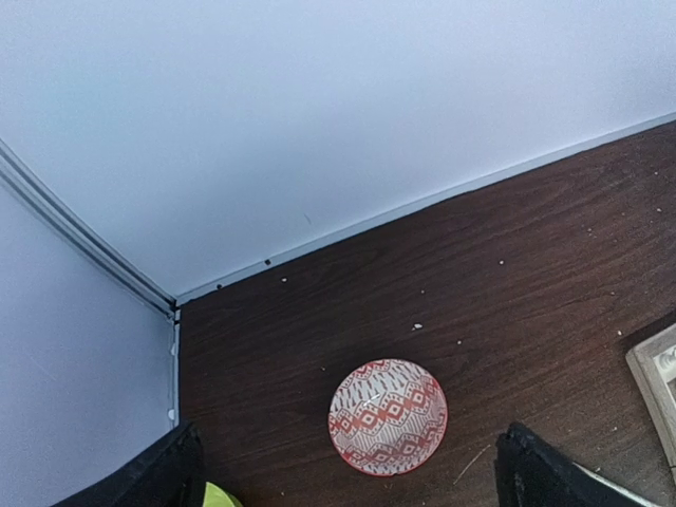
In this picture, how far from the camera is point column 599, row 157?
47.4 centimetres.
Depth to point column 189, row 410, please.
44.7 centimetres.
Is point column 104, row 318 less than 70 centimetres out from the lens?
Yes.
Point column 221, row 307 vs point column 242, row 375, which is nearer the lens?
Point column 242, row 375.
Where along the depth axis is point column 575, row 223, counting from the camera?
42.7 centimetres.
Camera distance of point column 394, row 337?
42.4 centimetres.
